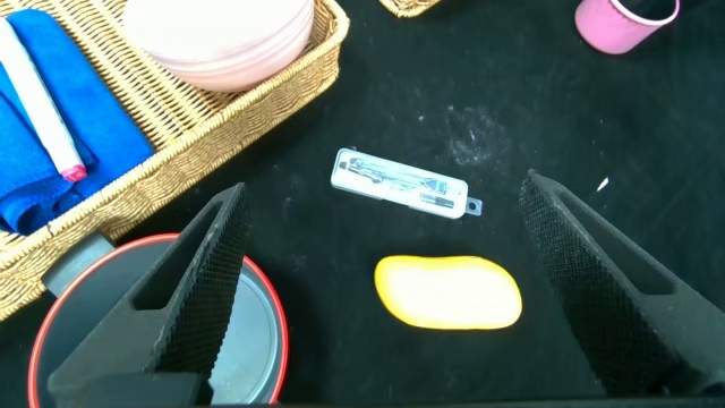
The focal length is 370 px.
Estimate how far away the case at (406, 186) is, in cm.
35.1
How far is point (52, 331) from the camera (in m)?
0.22
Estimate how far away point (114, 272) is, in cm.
23.8
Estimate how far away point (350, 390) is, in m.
0.29
